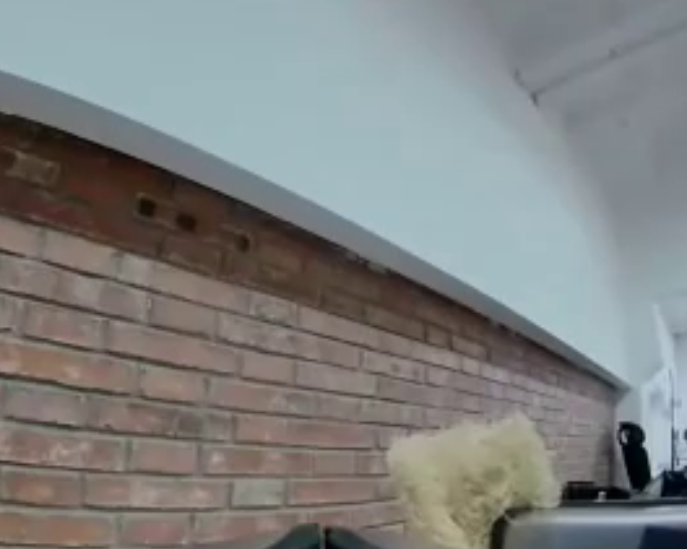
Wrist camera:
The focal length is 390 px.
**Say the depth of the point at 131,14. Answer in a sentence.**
In camera coordinates, the point at 131,14 has a depth of 566 millimetres.

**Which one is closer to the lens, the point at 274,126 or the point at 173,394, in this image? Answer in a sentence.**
Checking the point at 274,126 against the point at 173,394, the one with less depth is the point at 173,394.

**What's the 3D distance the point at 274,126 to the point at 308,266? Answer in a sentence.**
A straight line from the point at 274,126 to the point at 308,266 would be 304 millimetres long.

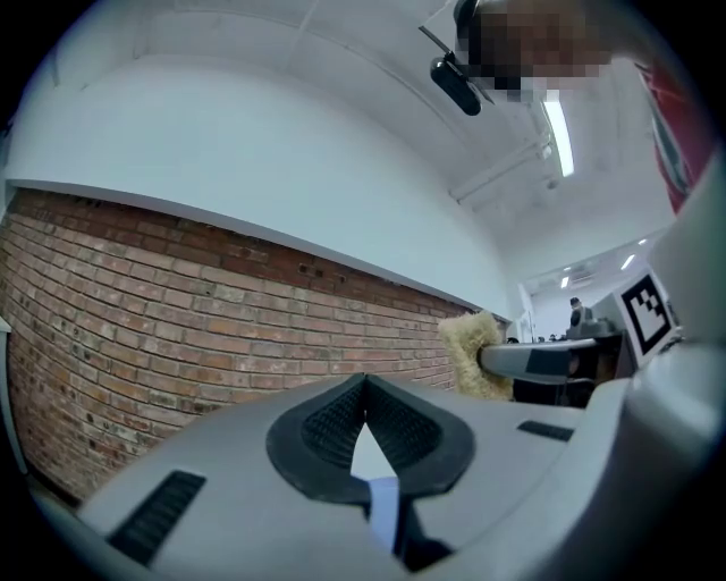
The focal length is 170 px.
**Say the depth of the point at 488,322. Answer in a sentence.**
In camera coordinates, the point at 488,322 has a depth of 134 millimetres.

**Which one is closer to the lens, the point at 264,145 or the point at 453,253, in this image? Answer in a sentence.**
Checking the point at 264,145 against the point at 453,253, the one with less depth is the point at 264,145.

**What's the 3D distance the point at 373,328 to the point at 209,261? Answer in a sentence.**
A straight line from the point at 373,328 to the point at 209,261 would be 797 millimetres long.

